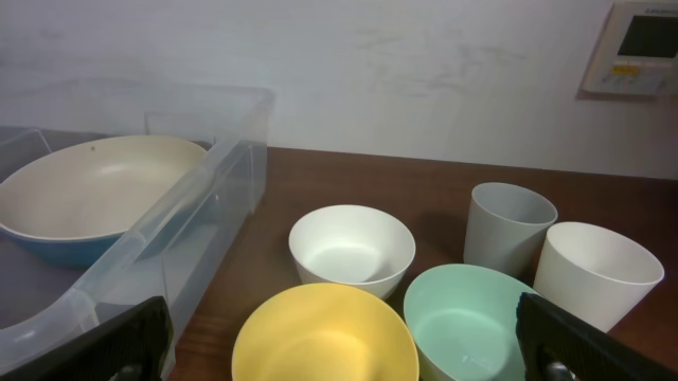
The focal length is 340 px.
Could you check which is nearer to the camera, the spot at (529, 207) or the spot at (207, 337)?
the spot at (207, 337)
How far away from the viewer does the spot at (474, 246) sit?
34.3 cm
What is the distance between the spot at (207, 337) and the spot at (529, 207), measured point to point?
32.7 cm
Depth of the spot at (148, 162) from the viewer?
44.5 cm
